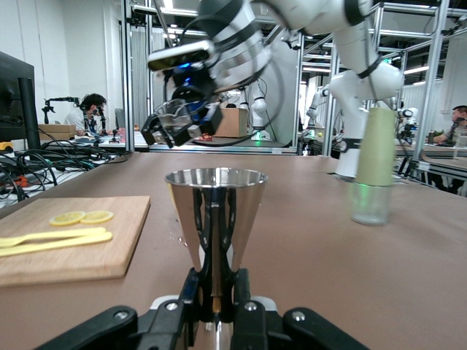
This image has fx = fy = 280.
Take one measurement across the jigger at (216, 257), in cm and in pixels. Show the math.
Actual size ≈ 7.8 cm
Edge pixels: (216, 168), (216, 321)
Size in pixels = 321 − 168 = 153 px
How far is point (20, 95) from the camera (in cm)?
106.4
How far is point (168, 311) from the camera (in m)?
0.114
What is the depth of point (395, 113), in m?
0.547
